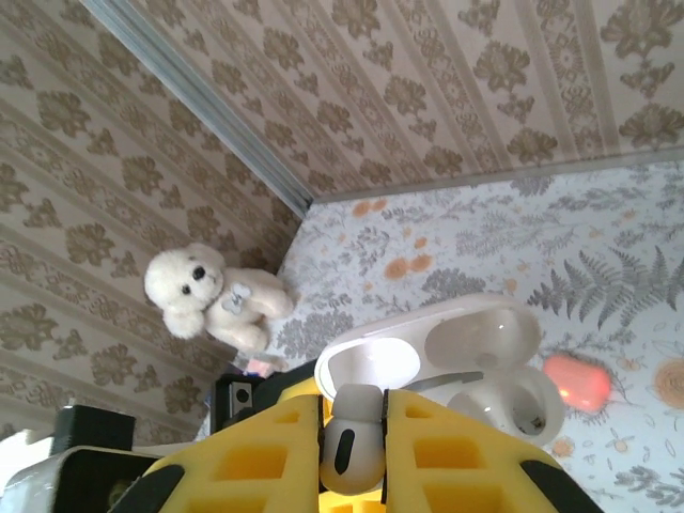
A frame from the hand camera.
**Which is at a greater distance from the camera, the white earbud seen at (353, 449) or the open case seen at (486, 368)?
[A] the open case [B] the white earbud**
A

**Which is at a greater distance from the camera, the spot at (298, 21) or the spot at (501, 356)?
[A] the spot at (298, 21) [B] the spot at (501, 356)**
A

**Which is at a greater distance from the camera, the spot at (454, 140) or the spot at (460, 319)?
[A] the spot at (454, 140) [B] the spot at (460, 319)**
A

**At what distance from the camera does the spot at (70, 267) appear?
[A] 394 millimetres [B] 615 millimetres [C] 959 millimetres**
B

**Estimate how far from the lens the spot at (148, 232) is.
[A] 700 millimetres [B] 1397 millimetres**
A

**Tell me the distance from the camera to the spot at (446, 148).
[A] 663 millimetres [B] 2294 millimetres [C] 1234 millimetres**
A

**From the white earbud seen at (353, 449), how far is the spot at (460, 319)?
[A] 45 millimetres [B] 66 millimetres [C] 97 millimetres**
A

**From the spot at (446, 148), how far is the open case seen at (486, 368)?
[A] 281 millimetres [B] 602 millimetres**
B

